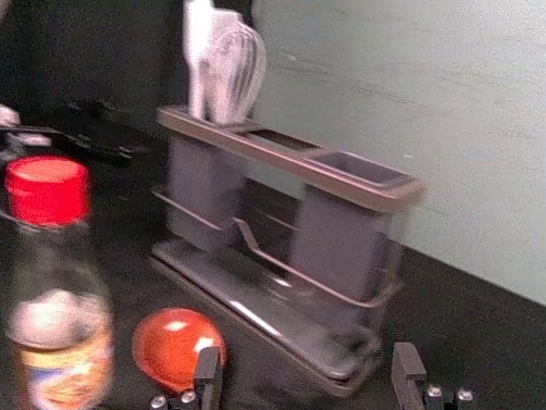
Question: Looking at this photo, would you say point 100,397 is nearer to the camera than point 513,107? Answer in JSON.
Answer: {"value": true}

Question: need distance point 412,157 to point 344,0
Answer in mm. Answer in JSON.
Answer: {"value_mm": 346}

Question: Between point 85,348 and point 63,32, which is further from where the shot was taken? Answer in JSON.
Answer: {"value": "point 63,32"}

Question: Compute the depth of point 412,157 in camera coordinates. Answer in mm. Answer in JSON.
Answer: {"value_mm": 845}

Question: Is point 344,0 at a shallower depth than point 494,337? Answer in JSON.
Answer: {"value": false}

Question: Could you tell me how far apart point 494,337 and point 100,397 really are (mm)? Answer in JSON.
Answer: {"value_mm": 357}

